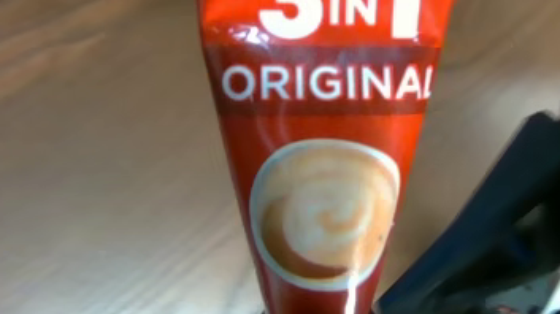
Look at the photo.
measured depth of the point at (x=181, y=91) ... 385 mm.
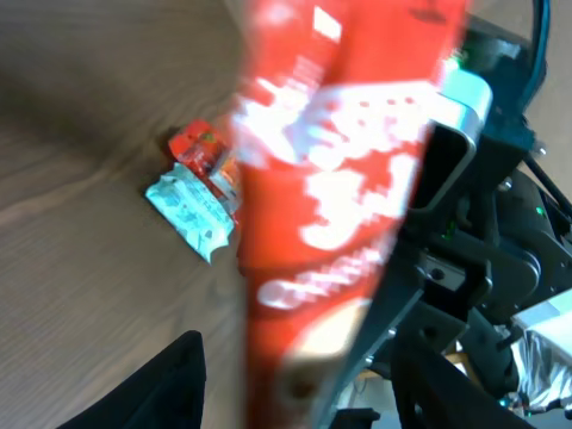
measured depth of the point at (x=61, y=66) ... 470 mm.
